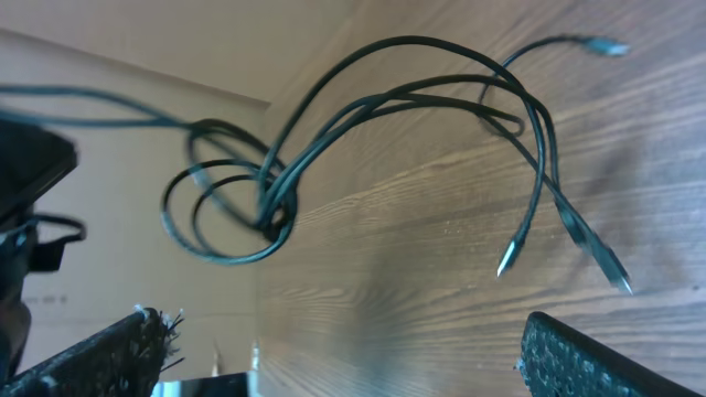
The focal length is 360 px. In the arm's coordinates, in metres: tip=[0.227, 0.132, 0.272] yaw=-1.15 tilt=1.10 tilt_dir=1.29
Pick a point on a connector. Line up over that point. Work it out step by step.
Connector: pixel (603, 45)
Where the gripper would land: (687, 290)
Gap right in the image ~ -0.028 m
Gap up in the image ~ 0.206 m
Image right, in the arm's axes = (cos(yaw), sin(yaw)) = (cos(-1.15), sin(-1.15)) = (0.408, -0.913)
Image up, in the arm's axes = (-sin(yaw), cos(yaw)) = (0.913, 0.408)
Move = gap right * image right + gap up * image up = -0.028 * (0.408, -0.913) + 0.206 * (0.913, 0.408) = (0.177, 0.110) m
Goal = tip + move = (0.227, 0.132) + (0.177, 0.110) = (0.404, 0.242) m
Length of the move = sqrt(0.177**2 + 0.110**2) = 0.208 m
Lined up to begin with (within 0.02 m)? 0.208 >= 0.02, so no
